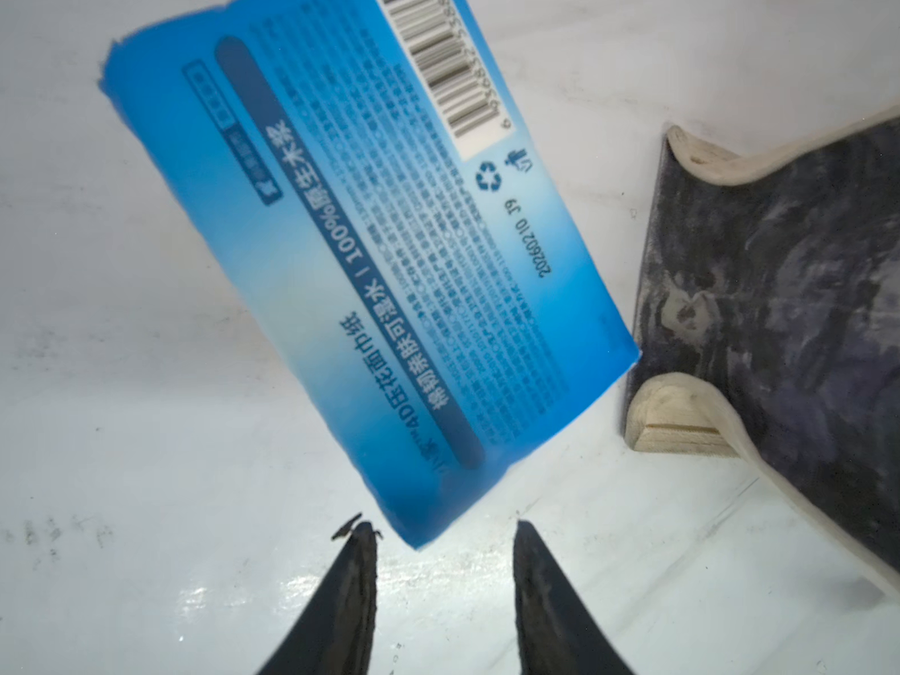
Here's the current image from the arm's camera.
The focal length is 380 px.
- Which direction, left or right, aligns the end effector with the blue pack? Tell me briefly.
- The blue pack is positioned to the gripper's left.
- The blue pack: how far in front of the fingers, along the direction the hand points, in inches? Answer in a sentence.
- Measured along the approach axis, the fingertips are short of the blue pack by 0.9 inches.
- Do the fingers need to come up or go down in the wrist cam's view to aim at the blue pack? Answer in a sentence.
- In this camera frame, the fingers aim at the blue pack once they move up.
